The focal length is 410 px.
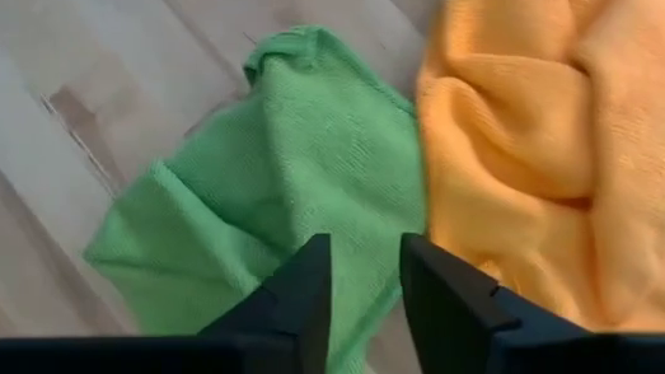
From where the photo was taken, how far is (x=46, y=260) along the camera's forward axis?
219mm

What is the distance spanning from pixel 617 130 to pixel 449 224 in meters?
0.077

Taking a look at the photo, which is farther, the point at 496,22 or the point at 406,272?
the point at 496,22

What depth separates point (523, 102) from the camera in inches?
7.01

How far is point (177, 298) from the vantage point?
0.189 m

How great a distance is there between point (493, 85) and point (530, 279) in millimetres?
91

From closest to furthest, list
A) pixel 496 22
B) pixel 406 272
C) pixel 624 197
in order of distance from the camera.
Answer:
pixel 406 272
pixel 624 197
pixel 496 22

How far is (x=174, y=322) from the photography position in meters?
0.191

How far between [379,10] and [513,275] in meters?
0.151

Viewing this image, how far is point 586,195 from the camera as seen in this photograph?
17.7 centimetres

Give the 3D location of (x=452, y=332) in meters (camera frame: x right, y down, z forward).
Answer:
(0.021, 0.025, 0.072)

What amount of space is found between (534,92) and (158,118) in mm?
186

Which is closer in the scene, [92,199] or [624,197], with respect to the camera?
[624,197]

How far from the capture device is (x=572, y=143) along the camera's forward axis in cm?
17.2

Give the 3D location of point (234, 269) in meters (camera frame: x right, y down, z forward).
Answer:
(-0.040, 0.034, 0.170)

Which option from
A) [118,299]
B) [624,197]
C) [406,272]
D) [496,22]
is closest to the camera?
[406,272]

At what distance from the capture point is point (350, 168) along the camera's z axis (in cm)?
17.0

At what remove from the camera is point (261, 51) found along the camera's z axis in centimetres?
17.3

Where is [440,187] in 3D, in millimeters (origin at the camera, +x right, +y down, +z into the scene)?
(47, 0, 180)

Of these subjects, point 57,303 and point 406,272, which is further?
point 57,303

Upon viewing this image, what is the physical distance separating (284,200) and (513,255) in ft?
0.356

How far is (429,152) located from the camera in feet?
0.591

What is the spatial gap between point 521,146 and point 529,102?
19mm
